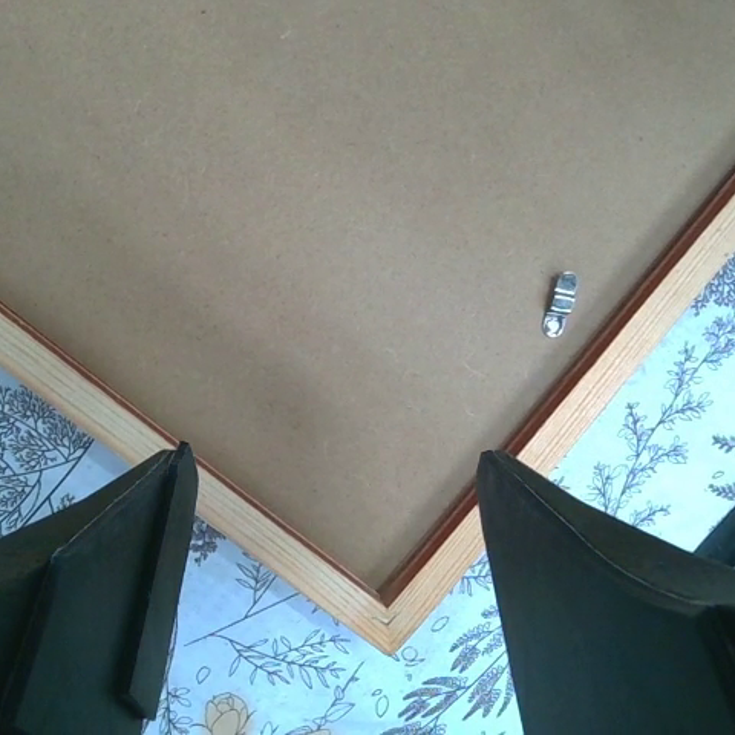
To center on the small metal clip near (565, 284), the arm must translate right.
The forward distance from the fingertips along the gripper's pointing direction to the small metal clip near (565, 284) is 3.7 inches.
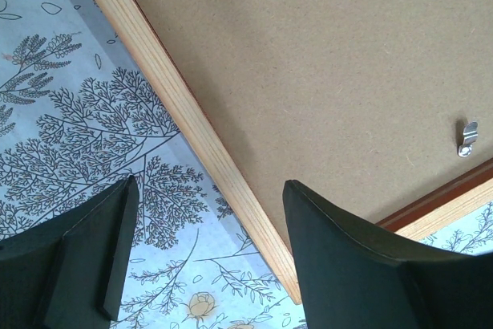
To center on the small metal clip near (470, 134), the arm must translate right.
The forward distance from the fingertips along the gripper's pointing direction to the small metal clip near (470, 134) is 1.7 inches.
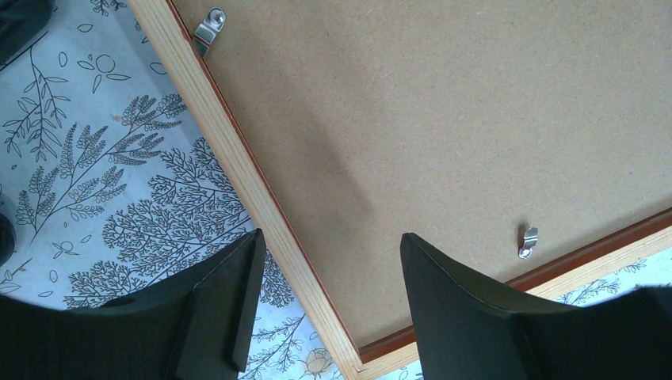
To center on the small metal clip near (530, 237), the arm must translate right.
The forward distance from the fingertips along the gripper's pointing direction to the small metal clip near (530, 237) is 1.0 inches.
